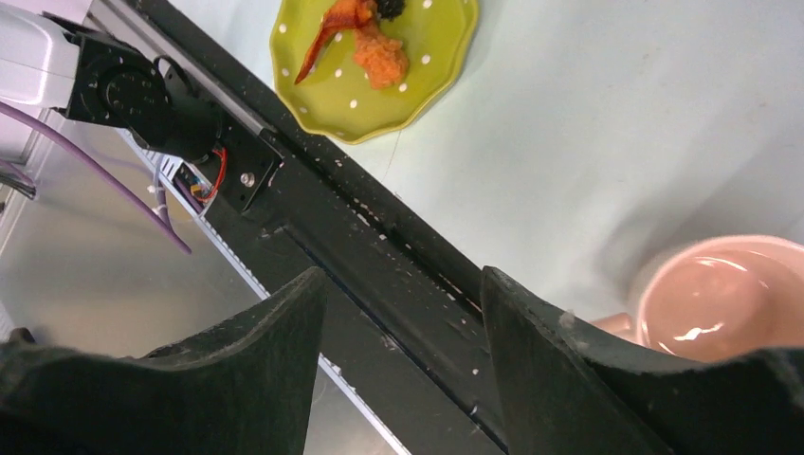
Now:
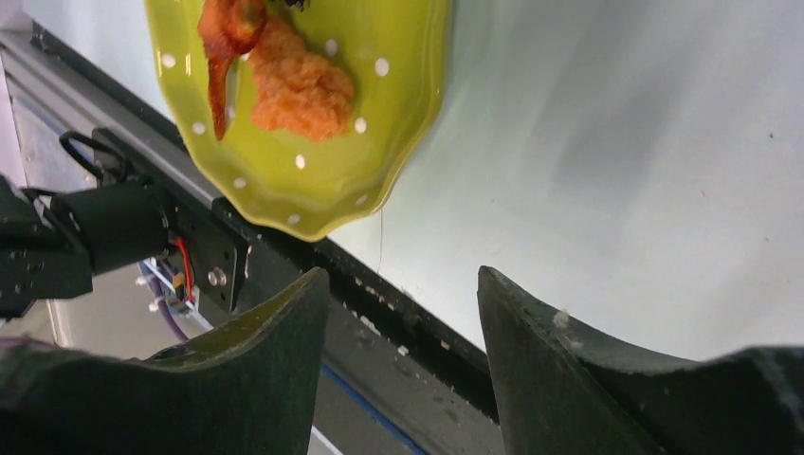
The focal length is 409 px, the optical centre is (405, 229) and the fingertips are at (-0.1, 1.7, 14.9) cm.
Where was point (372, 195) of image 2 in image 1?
[399, 123]
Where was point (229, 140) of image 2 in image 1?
[304, 85]
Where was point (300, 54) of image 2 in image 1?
[385, 38]
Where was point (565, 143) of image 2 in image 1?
[515, 115]
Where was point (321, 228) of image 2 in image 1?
[360, 138]
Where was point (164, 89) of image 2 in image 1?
[271, 44]
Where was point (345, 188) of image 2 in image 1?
[379, 121]
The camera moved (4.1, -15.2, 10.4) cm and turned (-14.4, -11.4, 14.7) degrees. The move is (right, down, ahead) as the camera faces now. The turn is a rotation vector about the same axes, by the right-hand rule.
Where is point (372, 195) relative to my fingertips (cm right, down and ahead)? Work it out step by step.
In image 1: (399, 123)
Lens distortion: small
Without the rotation = (399, 123) rotated by (14.4, 11.4, -14.7) degrees = (440, -3)
Disparity in y = -3 − 195 = -198 px
Pixels from centre = -3 − 229 = -232 px
Depth = (focal length × move down − pixels from centre × move ahead) ÷ disparity = (409 × (-15.2) − (-232) × 10.4) ÷ (-198) = (-6216.8 − (-2412.8)) ÷ (-198) = -3804 ÷ (-198) = 19.2 cm
Right of the camera = (x − centre x) × depth ÷ focal length = (372 − 405) × 19.2 ÷ 409 = -1.5 cm
Down from the camera = (y − centre y) × depth ÷ focal length = (195 − 229) × 19.2 ÷ 409 = -1.6 cm
Offset = (right, down, depth) − fingertips = (-1.5, -1.6, 19.2) − (-0.1, 1.7, 14.9) = (-1.4, -3.3, 4.3) cm
Between the fingers? no
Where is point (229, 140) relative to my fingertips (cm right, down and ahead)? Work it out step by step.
In image 1: (304, 85)
Lens distortion: small
Without the rotation = (304, 85) rotated by (14.4, 11.4, -14.7) degrees = (331, -11)
Disparity in y = -11 − 140 = -151 px
Pixels from centre = -11 − 229 = -240 px
Depth = (focal length × move down − pixels from centre × move ahead) ÷ disparity = (409 × (-15.2) − (-240) × 10.4) ÷ (-151) = (-6216.8 − (-2496)) ÷ (-151) = -3720.8 ÷ (-151) = 24.6 cm
Right of the camera = (x − centre x) × depth ÷ focal length = (229 − 405) × 24.6 ÷ 409 = -10.6 cm
Down from the camera = (y − centre y) × depth ÷ focal length = (140 − 229) × 24.6 ÷ 409 = -5.4 cm
Offset = (right, down, depth) − fingertips = (-10.6, -5.4, 24.6) − (-0.1, 1.7, 14.9) = (-10.5, -7.1, 9.7) cm
Between the fingers? no
